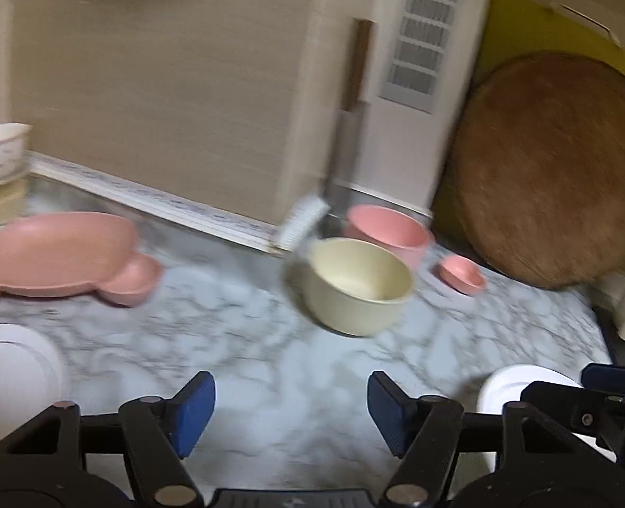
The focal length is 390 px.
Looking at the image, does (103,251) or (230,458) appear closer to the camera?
(230,458)

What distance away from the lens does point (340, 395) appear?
329 millimetres

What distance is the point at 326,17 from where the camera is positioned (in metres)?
0.316

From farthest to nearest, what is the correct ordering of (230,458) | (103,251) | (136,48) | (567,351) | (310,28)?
(567,351) > (103,251) > (136,48) > (310,28) > (230,458)

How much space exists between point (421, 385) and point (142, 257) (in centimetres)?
31.2

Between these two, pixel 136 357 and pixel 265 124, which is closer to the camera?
pixel 136 357

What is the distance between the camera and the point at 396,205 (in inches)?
23.45

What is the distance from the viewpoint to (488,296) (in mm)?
532

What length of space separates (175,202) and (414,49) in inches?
15.05

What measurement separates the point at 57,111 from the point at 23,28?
0.156m

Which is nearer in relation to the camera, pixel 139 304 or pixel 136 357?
pixel 136 357

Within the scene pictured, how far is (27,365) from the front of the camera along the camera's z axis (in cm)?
26.1

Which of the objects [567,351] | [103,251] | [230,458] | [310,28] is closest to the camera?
[230,458]

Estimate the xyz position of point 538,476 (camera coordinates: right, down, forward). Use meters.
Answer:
(0.043, 0.040, 0.057)

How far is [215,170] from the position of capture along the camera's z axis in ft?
1.300

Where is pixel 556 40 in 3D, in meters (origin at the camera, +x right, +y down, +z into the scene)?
(0.396, -0.351, 0.480)

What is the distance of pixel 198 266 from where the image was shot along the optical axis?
43.7cm

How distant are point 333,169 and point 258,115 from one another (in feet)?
0.578

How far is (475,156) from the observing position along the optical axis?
0.516m

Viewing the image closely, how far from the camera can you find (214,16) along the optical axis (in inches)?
12.56

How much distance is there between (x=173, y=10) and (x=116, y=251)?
27.3 centimetres

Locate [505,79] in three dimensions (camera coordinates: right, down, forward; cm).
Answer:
(26.0, -23.8, 44.9)

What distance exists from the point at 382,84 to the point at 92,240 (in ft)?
1.455
